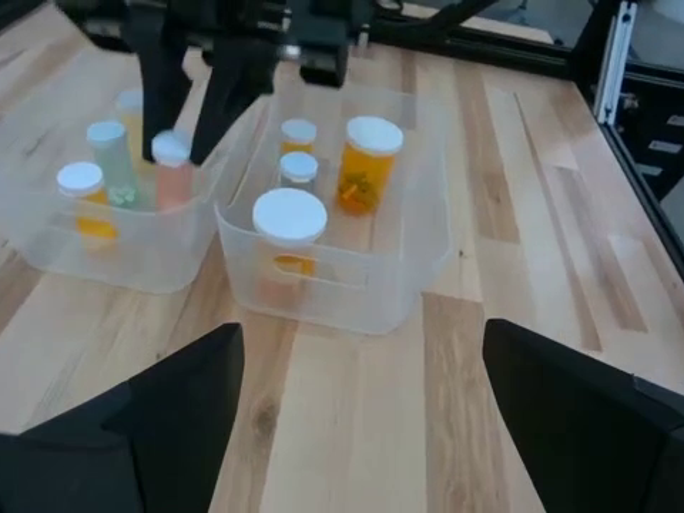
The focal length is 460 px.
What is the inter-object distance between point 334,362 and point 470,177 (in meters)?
0.259

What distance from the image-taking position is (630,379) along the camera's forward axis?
7.4cm

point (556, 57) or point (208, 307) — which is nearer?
point (208, 307)

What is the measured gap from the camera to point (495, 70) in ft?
2.148

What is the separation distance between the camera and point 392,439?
0.879 feet

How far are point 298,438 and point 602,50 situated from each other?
0.644 m

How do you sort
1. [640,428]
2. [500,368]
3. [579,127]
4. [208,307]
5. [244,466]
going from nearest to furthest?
[640,428] → [500,368] → [244,466] → [208,307] → [579,127]

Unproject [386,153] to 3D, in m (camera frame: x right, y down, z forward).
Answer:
(0.033, -0.078, 0.351)

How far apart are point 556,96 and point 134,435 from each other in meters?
0.696

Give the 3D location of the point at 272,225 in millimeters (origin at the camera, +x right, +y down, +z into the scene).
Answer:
(-41, -18, 270)

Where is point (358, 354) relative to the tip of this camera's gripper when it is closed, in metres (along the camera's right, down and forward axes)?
(0.006, 0.044, 0.193)

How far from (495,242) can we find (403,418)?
19.0cm

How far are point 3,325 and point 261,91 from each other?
0.720ft

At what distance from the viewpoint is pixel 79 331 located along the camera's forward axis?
27.8 cm

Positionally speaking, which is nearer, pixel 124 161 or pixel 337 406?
pixel 337 406

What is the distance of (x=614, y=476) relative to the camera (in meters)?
0.066

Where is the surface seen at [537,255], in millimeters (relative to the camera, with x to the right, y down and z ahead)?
(166, -1, 400)

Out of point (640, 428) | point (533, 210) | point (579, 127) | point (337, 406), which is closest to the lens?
point (640, 428)

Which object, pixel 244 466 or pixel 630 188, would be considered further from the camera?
pixel 630 188

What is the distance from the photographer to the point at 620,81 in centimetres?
60.6

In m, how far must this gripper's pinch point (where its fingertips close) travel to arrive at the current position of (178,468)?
0.051

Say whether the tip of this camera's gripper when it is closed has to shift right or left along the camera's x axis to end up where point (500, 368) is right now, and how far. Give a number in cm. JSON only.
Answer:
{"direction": "right", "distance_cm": 2.9}

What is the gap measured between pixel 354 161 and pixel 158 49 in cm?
15.9

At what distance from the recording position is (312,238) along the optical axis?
27.2 centimetres

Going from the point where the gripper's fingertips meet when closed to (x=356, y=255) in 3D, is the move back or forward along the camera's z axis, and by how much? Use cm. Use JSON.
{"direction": "forward", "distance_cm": 14.4}

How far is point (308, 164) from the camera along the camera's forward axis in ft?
1.057

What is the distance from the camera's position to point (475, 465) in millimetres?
266
